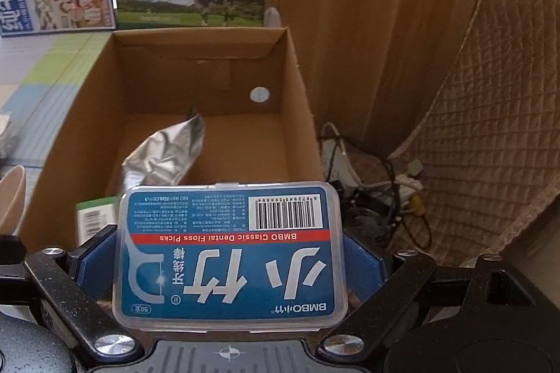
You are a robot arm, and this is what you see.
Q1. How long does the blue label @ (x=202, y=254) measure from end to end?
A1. 0.066 metres.

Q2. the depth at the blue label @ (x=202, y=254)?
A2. 0.117 metres.

